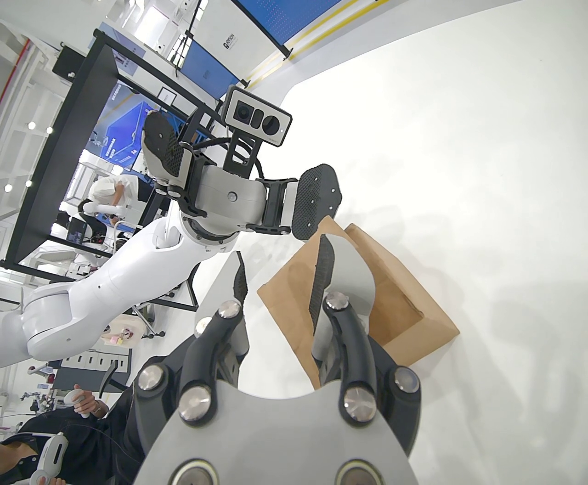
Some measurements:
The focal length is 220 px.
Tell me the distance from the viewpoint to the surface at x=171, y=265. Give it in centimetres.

31.1 cm.

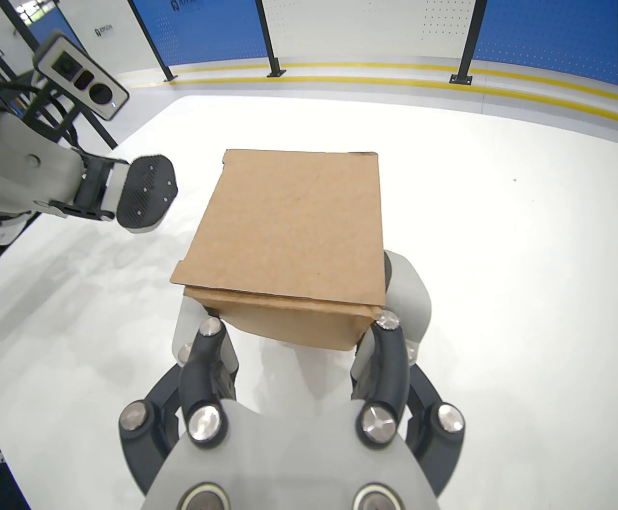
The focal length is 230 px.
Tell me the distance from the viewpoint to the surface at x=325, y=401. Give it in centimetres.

16.7 cm.

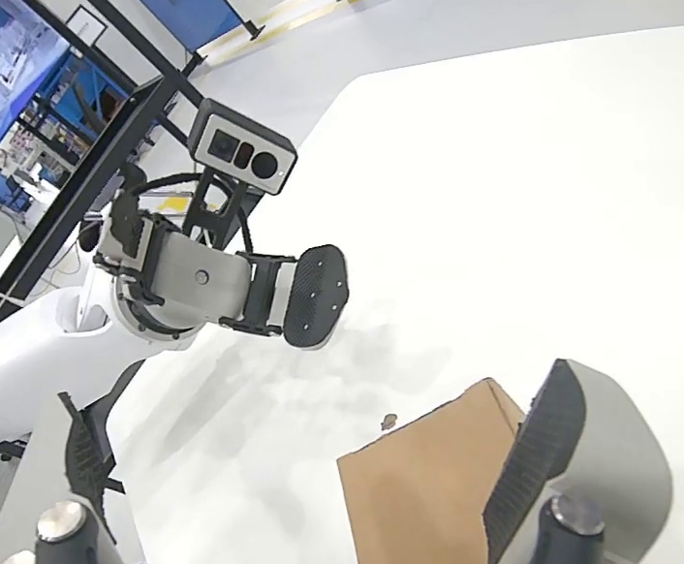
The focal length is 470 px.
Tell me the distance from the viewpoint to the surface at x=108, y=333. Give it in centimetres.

37.2 cm.

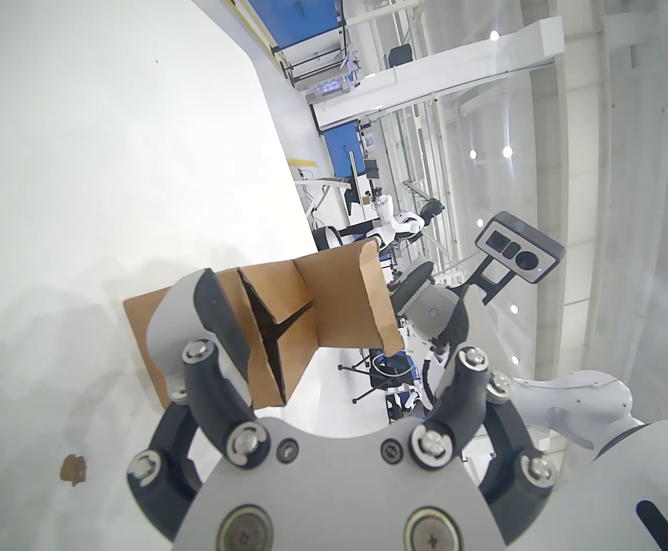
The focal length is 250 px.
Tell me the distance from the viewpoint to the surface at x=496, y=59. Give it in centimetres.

356.7 cm.

